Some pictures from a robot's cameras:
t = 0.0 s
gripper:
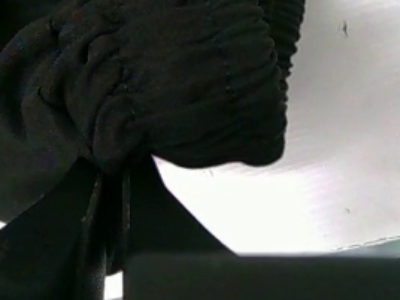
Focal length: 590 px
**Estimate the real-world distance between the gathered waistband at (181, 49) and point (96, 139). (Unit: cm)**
~2.7 centimetres

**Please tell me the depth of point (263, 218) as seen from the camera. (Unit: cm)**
~29.5 centimetres

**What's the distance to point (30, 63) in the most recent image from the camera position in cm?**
~15.6 centimetres

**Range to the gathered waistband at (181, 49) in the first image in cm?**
~12.8 centimetres

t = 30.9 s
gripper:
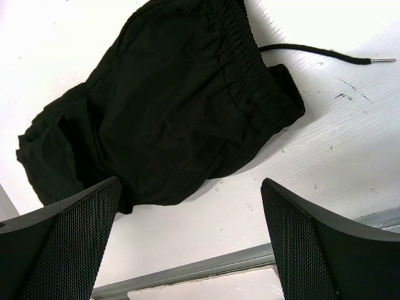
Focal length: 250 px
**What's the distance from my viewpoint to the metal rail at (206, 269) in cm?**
~42.4 centimetres

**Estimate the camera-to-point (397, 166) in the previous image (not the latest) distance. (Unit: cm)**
~27.0 centimetres

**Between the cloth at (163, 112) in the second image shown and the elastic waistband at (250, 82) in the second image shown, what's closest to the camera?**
The elastic waistband

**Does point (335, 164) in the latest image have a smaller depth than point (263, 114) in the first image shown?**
No

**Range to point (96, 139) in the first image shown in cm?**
~12.6 centimetres

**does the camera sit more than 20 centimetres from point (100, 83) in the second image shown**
Yes

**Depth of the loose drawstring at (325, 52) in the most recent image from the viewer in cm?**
~23.5 centimetres

